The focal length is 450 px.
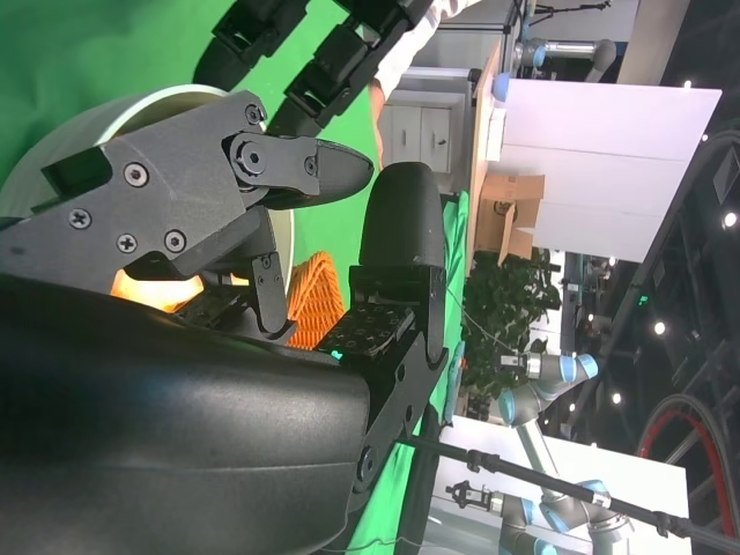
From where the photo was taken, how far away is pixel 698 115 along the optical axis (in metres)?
2.134

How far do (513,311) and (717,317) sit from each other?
1846mm

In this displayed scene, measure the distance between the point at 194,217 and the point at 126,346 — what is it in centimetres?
4.2

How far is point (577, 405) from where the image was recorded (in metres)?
5.367

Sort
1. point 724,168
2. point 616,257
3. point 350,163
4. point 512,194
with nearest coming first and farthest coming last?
point 350,163, point 512,194, point 616,257, point 724,168

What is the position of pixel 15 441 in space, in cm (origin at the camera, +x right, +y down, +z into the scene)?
(-4.9, 2.2, 6.0)

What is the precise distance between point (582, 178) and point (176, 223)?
2769 mm

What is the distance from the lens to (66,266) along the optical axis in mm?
81

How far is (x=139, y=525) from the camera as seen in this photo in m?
0.067

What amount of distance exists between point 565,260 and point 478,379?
99.65 inches

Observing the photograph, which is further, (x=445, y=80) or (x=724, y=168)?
(x=724, y=168)

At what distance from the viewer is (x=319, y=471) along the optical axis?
93 mm

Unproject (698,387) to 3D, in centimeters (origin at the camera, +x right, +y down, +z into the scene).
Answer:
(320.8, 111.1, 440.4)

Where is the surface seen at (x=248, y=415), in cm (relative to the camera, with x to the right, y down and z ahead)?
(-2.3, 2.5, 8.0)

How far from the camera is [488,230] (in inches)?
98.56

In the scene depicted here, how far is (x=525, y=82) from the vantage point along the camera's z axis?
2.269m

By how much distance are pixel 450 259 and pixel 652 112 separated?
1.655 meters

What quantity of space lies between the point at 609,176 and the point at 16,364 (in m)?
2.825

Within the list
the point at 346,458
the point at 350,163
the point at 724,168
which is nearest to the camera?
the point at 346,458

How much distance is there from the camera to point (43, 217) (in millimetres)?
77

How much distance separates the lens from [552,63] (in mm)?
2713
